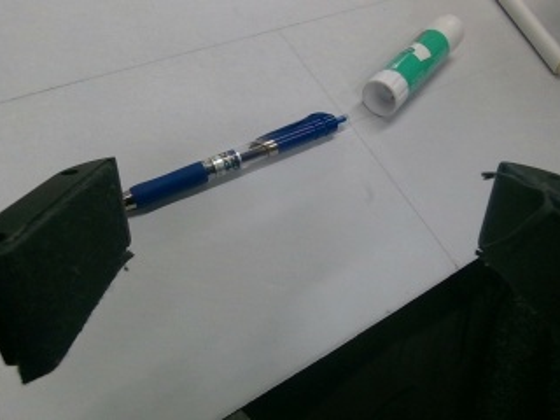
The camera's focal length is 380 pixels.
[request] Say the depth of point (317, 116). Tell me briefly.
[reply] Depth: 22.9 cm.
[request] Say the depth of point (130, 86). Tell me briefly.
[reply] Depth: 22.6 cm.
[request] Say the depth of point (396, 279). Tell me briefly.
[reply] Depth: 19.8 cm.
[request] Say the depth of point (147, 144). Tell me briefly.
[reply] Depth: 21.0 cm.
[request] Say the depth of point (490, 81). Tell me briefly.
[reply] Depth: 27.9 cm.
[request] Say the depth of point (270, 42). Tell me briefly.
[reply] Depth: 26.2 cm.
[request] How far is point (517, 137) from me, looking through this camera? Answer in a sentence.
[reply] Point (517, 137) sits about 25.8 cm away.
